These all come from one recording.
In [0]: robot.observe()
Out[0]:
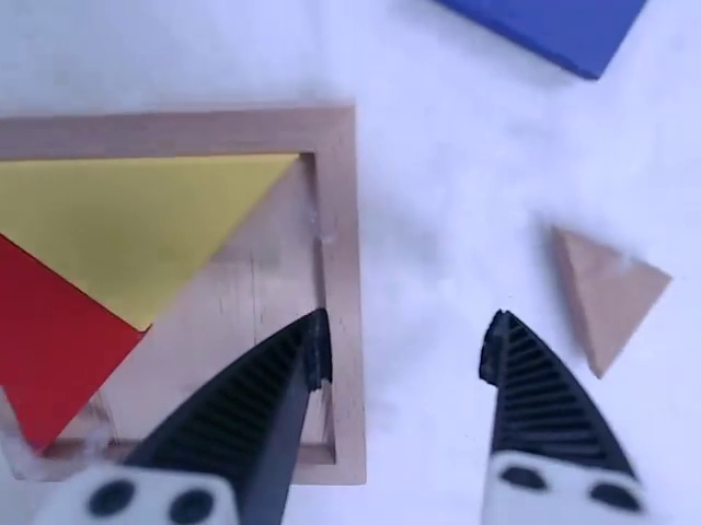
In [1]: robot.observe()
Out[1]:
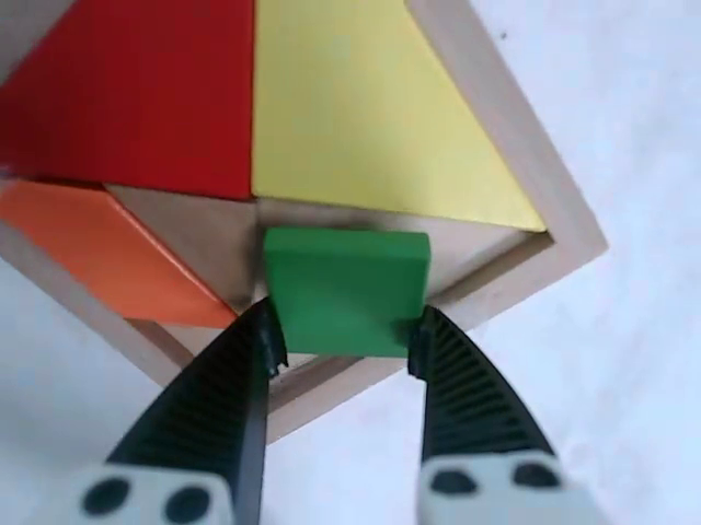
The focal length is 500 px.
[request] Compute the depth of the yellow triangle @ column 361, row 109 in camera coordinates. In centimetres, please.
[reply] 11.2 cm
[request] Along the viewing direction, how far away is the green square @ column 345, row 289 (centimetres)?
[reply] 12.0 cm
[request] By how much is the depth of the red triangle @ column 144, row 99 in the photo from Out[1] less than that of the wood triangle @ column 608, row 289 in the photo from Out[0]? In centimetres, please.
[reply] 2.3 cm
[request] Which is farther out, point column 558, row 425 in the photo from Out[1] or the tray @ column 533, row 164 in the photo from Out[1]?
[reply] point column 558, row 425 in the photo from Out[1]
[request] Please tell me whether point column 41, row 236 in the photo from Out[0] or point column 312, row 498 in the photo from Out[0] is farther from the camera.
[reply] point column 312, row 498 in the photo from Out[0]
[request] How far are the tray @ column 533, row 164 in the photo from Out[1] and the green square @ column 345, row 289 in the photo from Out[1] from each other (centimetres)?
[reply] 5.3 cm
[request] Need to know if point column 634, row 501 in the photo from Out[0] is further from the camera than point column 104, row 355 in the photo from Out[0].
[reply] no
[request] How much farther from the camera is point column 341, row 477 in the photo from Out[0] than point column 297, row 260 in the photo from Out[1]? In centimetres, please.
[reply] 5.7 cm
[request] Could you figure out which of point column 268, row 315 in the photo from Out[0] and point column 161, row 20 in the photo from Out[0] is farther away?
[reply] point column 268, row 315 in the photo from Out[0]
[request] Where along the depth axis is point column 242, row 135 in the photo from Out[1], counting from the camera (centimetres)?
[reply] 11.4 cm
